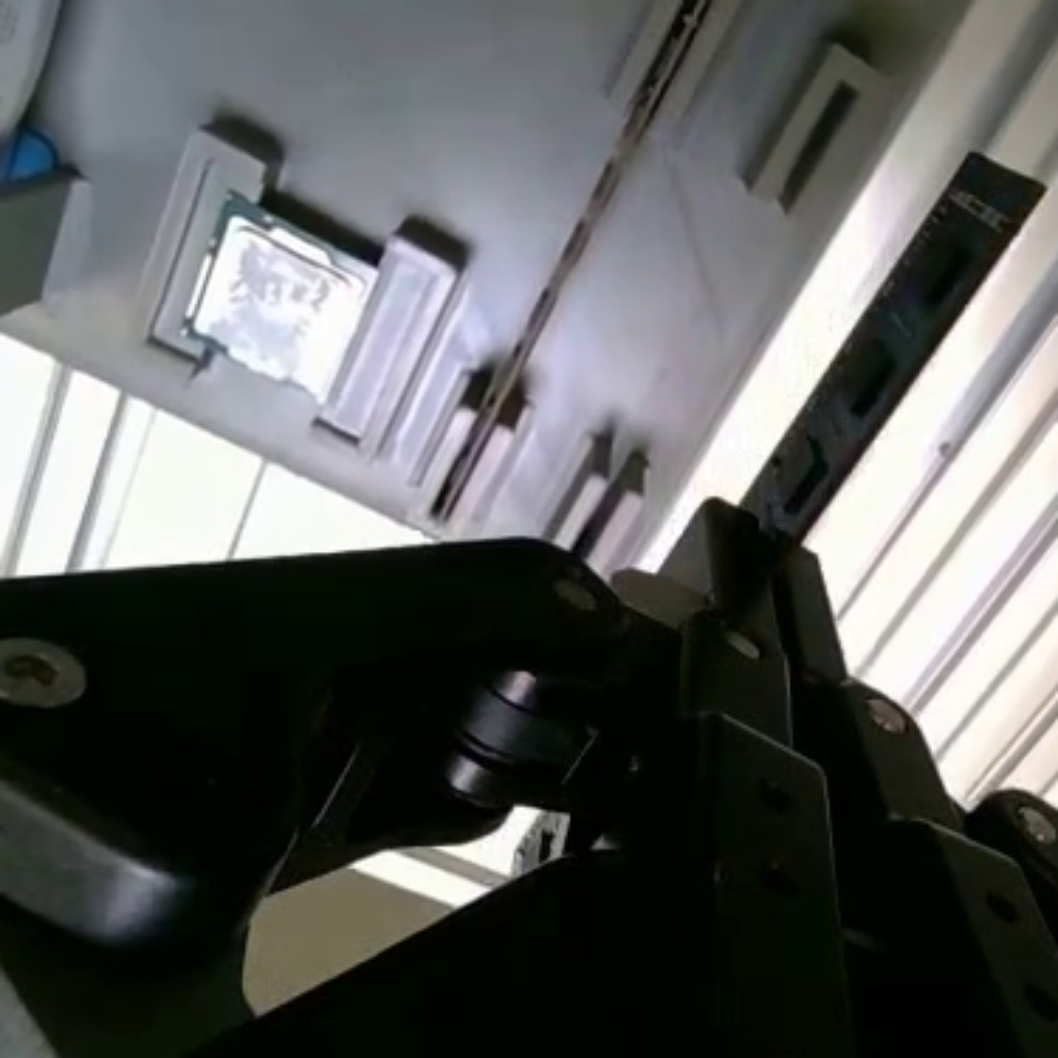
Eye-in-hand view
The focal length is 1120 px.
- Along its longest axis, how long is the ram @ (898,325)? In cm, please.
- Around 5.4 cm
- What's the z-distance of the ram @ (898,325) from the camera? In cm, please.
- Around 14.2 cm
